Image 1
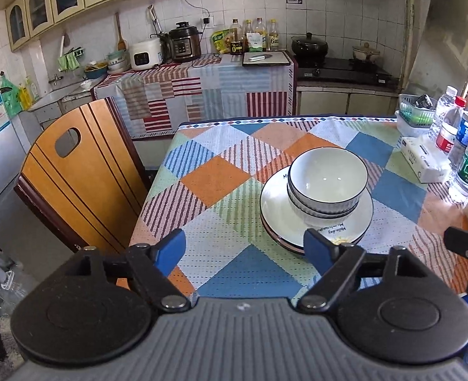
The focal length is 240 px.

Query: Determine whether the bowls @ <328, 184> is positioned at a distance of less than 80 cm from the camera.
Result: yes
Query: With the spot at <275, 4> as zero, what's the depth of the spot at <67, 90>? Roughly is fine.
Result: My estimate is 30 cm.
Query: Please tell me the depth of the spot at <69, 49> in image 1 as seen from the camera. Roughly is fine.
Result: Approximately 147 cm.
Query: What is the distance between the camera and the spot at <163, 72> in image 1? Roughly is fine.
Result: The camera is 132 cm from the spot at <163, 72> in image 1.
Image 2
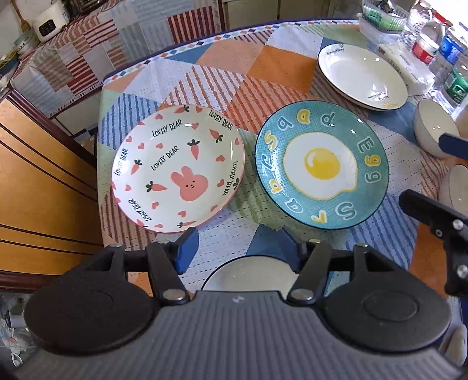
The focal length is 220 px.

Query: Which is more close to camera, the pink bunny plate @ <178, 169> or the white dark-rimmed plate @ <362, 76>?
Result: The pink bunny plate sits closer.
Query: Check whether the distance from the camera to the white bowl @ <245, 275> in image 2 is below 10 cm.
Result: no
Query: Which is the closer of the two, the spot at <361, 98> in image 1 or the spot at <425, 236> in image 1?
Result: The closer one is the spot at <425, 236> in image 1.
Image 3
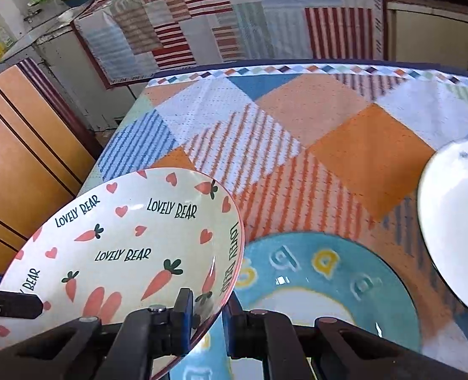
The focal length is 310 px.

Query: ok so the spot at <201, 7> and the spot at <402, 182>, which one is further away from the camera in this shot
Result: Looks like the spot at <201, 7>.
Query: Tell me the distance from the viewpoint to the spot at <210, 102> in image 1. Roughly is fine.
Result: 142 cm or so.
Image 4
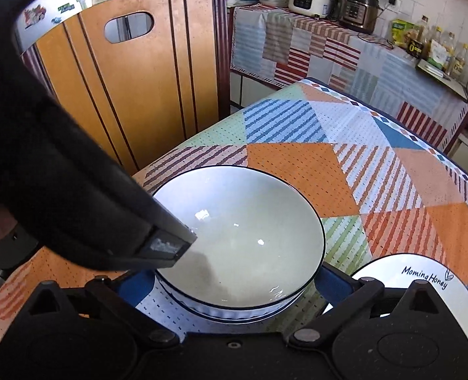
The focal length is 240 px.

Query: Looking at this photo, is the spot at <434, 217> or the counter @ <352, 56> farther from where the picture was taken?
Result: The counter @ <352, 56> is the more distant one.
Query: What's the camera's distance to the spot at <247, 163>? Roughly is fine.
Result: It's 31 cm away.
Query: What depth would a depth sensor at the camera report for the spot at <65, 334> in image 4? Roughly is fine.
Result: That's 5 cm.
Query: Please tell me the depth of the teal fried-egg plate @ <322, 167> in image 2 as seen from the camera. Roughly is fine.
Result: Its depth is about 30 cm.
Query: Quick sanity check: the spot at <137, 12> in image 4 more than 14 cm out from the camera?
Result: yes
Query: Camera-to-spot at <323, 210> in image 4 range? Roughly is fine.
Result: About 27 cm from the camera.
